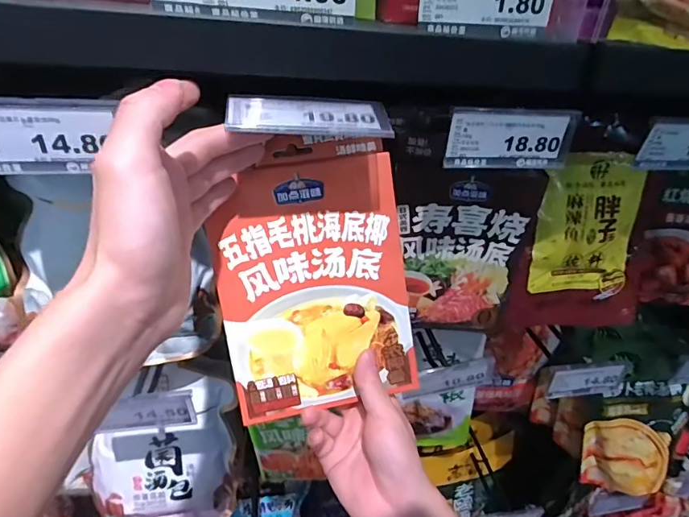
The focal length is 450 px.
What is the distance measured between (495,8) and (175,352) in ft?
1.373

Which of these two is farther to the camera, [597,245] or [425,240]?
[597,245]

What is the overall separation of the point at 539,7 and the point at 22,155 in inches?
13.43

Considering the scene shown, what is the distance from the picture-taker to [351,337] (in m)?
0.353

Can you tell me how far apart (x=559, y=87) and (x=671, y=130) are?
0.358ft

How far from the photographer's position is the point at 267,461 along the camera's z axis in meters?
0.595

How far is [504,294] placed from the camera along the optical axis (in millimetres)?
468

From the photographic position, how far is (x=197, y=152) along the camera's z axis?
265mm

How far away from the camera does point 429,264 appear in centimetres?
44.4

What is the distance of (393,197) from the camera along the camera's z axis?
0.342 m

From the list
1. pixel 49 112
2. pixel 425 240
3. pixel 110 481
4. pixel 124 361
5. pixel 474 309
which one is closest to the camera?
pixel 124 361

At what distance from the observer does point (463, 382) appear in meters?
0.485

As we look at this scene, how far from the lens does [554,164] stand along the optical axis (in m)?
0.348

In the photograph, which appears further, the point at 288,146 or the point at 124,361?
the point at 288,146

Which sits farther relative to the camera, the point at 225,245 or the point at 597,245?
the point at 597,245

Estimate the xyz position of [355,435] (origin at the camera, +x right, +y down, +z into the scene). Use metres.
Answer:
(0.010, 0.143, 0.365)

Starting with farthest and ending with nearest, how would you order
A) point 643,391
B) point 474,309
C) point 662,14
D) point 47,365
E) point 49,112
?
point 643,391 > point 474,309 > point 662,14 > point 49,112 > point 47,365

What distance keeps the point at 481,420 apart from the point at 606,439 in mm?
254

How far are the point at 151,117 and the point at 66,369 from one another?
0.353 ft

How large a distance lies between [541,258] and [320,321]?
29.1cm

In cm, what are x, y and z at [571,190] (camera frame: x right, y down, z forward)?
(24.7, -7.4, 47.5)

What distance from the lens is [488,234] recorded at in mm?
427

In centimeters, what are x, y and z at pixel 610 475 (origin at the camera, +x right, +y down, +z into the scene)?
(42.0, 34.2, 68.6)
